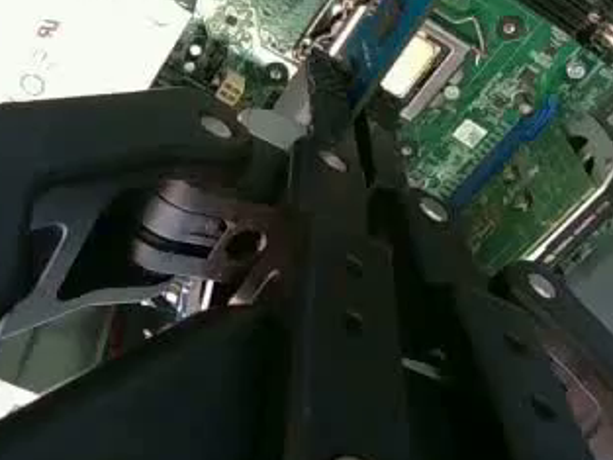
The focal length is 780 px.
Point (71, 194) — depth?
Approximately 0.091 meters.
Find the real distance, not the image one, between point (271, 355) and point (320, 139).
I get 0.055 meters.
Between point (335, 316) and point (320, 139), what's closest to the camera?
It's point (335, 316).
